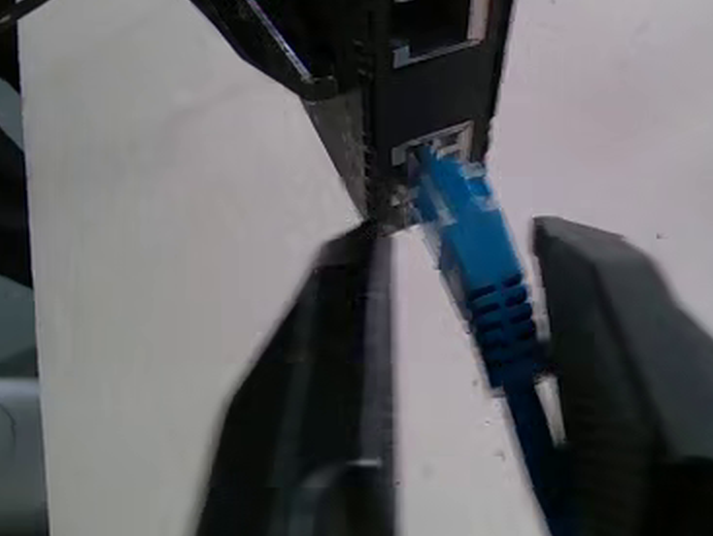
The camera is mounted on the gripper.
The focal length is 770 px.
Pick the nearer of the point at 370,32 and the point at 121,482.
It's the point at 370,32.
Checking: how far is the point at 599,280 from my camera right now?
7.6 centimetres, roughly.
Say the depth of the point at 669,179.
It's roughly 22.2 centimetres from the lens.
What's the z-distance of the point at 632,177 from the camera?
The camera is 22.6 centimetres from the point at 632,177.
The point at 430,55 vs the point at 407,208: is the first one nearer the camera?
yes
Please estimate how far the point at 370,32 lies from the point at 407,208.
Approximately 3.7 centimetres.
